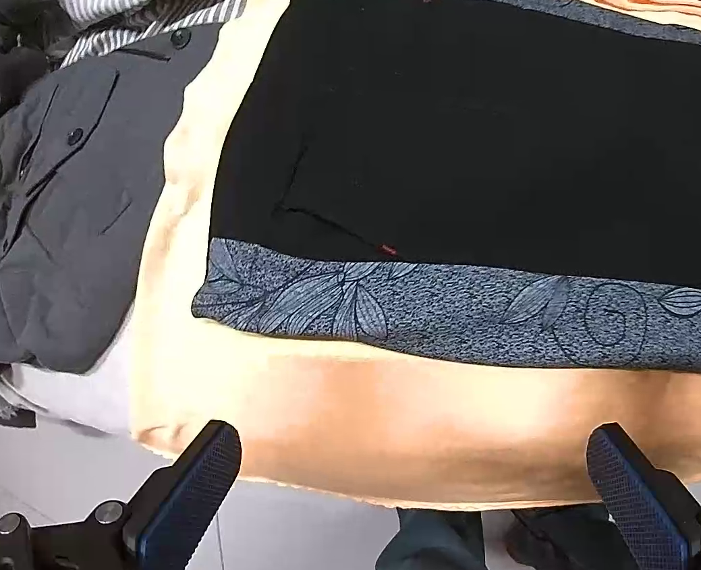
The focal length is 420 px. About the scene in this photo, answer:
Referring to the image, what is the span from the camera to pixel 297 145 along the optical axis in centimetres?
27.3

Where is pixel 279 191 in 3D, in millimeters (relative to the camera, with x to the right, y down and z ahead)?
(-47, -61, 267)

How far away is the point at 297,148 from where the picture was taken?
10.71 inches

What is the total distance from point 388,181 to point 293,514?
29.25 inches

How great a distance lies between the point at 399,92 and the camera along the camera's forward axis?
27.4cm

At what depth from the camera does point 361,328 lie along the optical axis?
0.240m

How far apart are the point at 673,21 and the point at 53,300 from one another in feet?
2.191

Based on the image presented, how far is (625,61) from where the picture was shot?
26.2cm

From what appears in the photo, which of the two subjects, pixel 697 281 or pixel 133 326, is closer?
pixel 697 281

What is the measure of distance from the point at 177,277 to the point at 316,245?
0.113 m

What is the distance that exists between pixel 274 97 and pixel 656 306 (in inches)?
12.05

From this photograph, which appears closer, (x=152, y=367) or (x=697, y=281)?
(x=697, y=281)

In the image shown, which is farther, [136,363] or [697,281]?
[136,363]

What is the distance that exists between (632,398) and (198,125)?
0.376 m

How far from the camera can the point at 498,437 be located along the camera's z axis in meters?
0.245

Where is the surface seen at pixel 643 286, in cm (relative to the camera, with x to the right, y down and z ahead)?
(18.5, -0.1, 21.8)

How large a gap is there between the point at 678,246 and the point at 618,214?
0.169ft

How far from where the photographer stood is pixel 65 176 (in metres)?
0.344

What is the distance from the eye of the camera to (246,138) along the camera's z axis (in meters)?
0.282

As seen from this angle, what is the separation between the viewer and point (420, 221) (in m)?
0.248

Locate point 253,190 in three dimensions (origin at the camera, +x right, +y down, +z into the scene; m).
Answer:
(-0.066, -0.063, 0.272)
